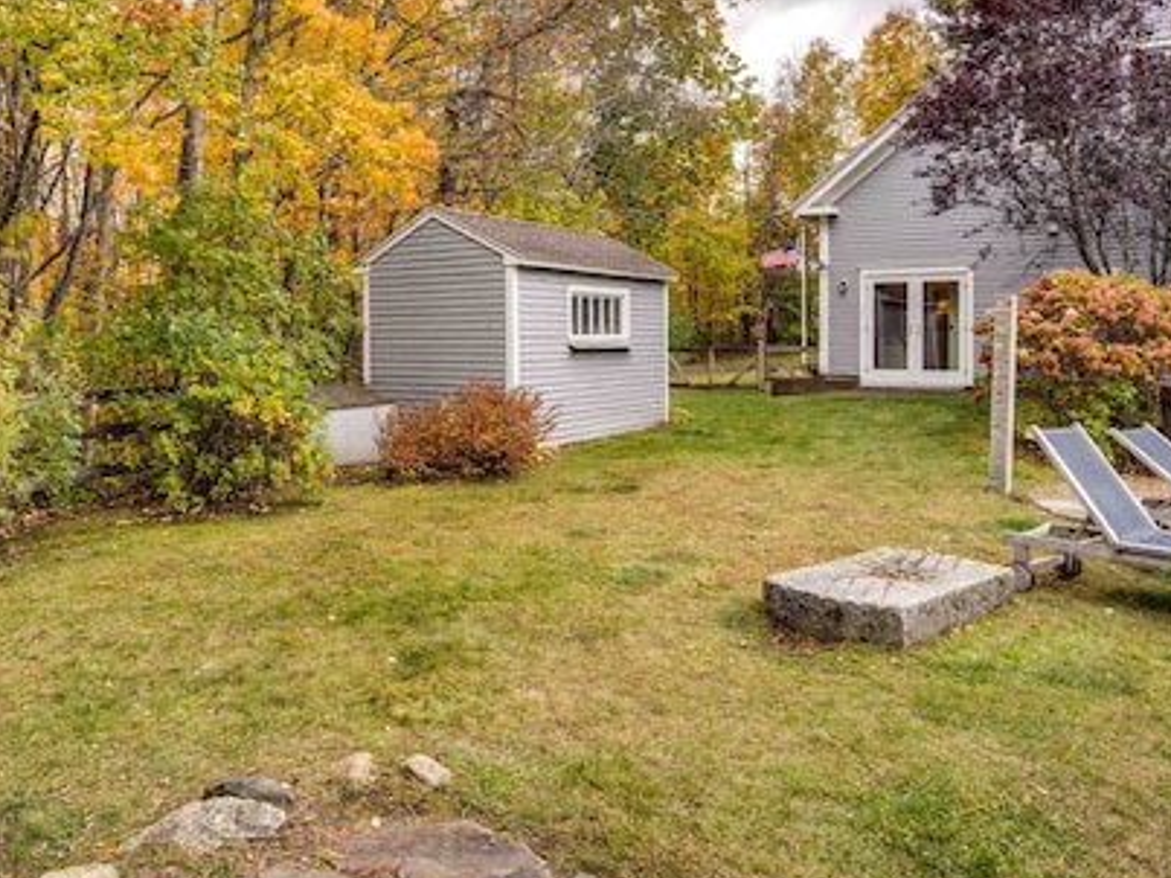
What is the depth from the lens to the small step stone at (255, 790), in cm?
331.3
